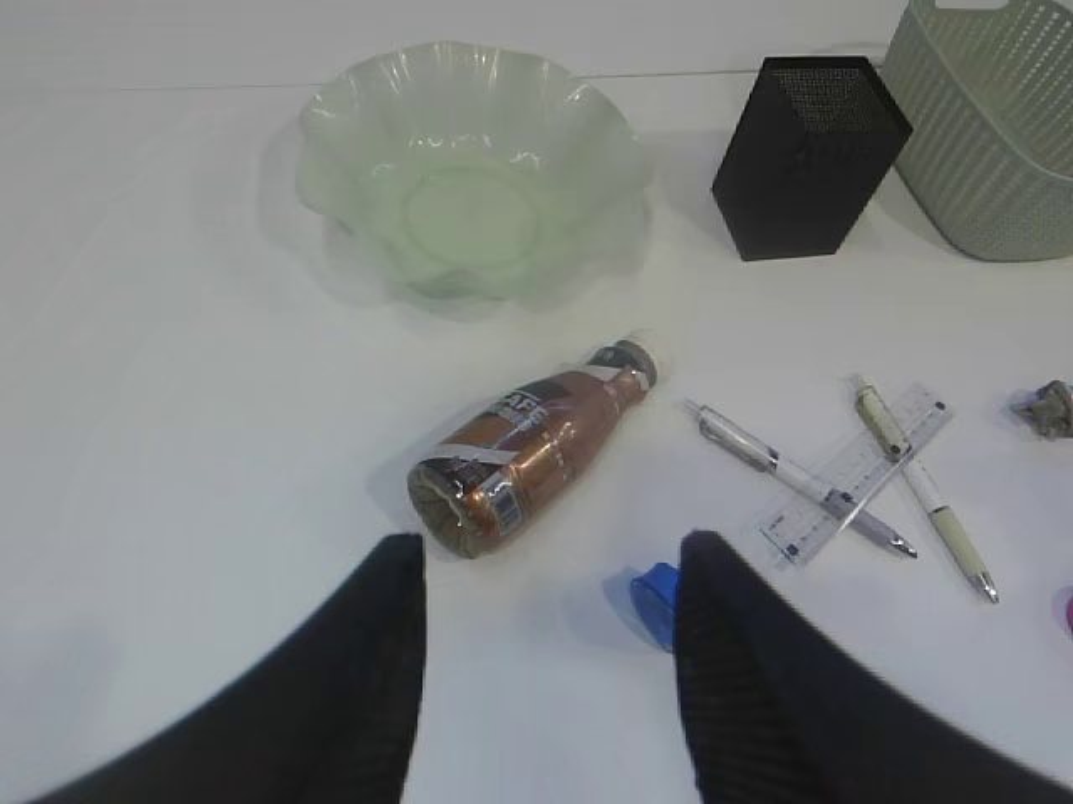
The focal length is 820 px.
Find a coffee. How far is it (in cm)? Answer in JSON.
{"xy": [533, 443], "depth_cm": 39.6}
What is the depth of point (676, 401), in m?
0.492
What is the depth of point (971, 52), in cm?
67.8
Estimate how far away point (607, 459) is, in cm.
46.3
